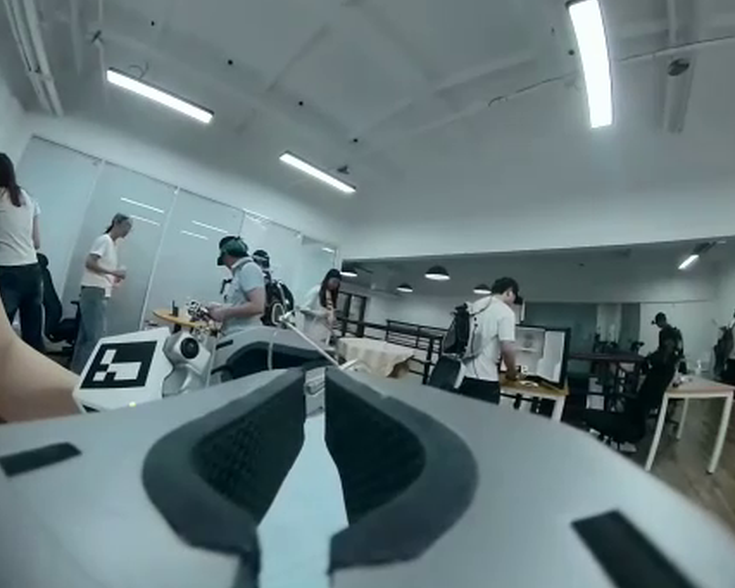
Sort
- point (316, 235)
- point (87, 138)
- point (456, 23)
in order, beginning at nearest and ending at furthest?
1. point (456, 23)
2. point (87, 138)
3. point (316, 235)

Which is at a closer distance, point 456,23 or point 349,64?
point 456,23

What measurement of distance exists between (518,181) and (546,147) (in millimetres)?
577

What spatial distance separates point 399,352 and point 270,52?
11.819 ft

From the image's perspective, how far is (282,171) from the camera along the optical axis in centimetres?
400.3

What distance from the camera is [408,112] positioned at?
280.0cm

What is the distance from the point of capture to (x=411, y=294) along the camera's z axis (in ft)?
18.60

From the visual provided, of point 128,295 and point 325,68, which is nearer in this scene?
point 325,68

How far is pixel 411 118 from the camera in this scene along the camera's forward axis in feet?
9.45

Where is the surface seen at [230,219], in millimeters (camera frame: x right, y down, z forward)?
(-2140, -1128, 3587)

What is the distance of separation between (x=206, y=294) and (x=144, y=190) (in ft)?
6.01

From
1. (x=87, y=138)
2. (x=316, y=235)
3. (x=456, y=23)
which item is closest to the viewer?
(x=456, y=23)

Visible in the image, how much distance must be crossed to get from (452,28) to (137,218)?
445.8cm

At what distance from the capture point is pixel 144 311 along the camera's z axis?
2882 mm

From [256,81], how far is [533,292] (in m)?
5.75

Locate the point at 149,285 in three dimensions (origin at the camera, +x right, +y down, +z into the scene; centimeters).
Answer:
(-304.6, -0.2, 290.9)

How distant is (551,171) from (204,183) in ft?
15.82

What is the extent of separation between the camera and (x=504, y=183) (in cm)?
313.3

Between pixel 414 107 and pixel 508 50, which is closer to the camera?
pixel 508 50

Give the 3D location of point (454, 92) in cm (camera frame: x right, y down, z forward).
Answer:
(107.6, -216.9, 236.5)

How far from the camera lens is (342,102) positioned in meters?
2.69

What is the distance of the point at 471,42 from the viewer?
5.625ft

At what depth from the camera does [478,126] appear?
111.72 inches
